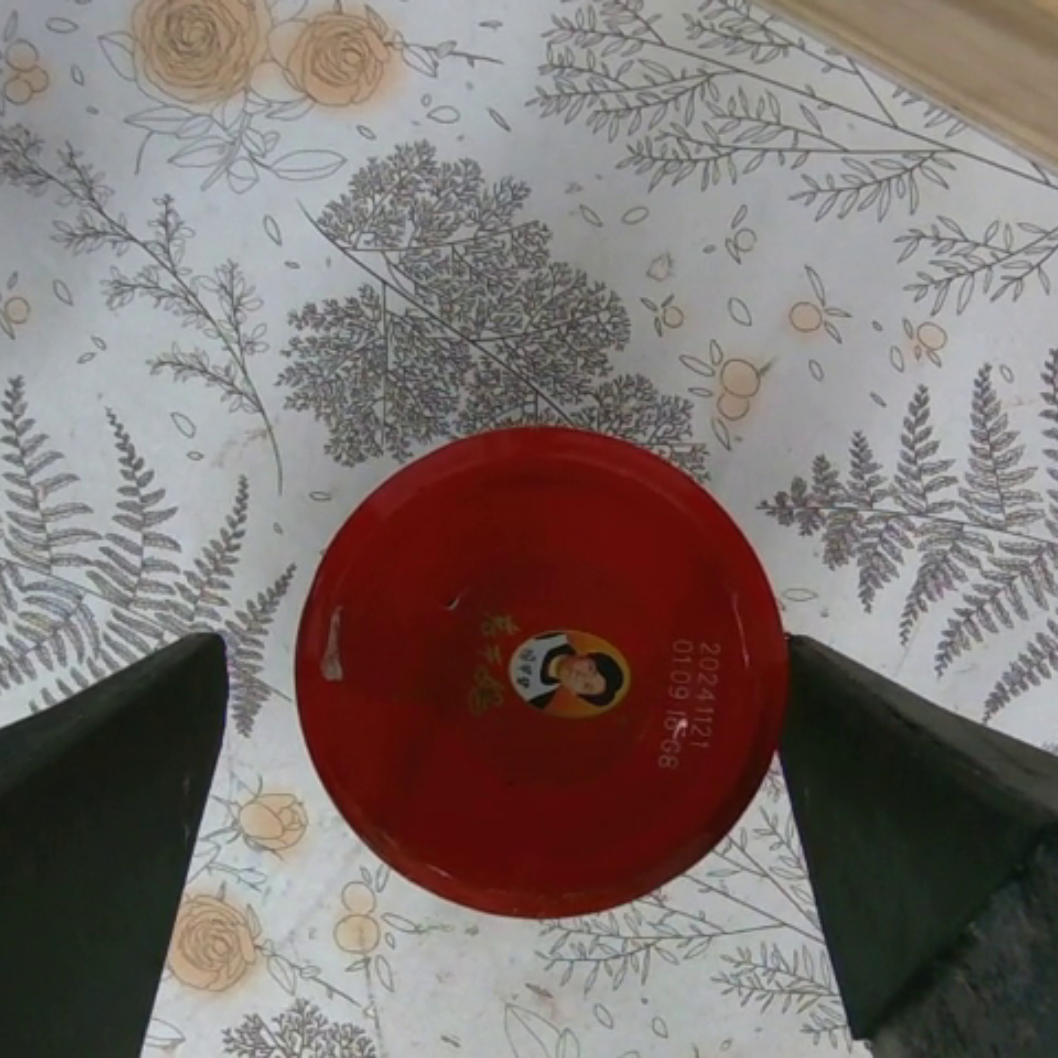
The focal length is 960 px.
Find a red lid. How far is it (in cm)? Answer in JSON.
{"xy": [541, 633], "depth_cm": 12.4}
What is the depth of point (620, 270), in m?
0.259
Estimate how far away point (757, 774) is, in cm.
12.5
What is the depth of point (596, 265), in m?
0.259
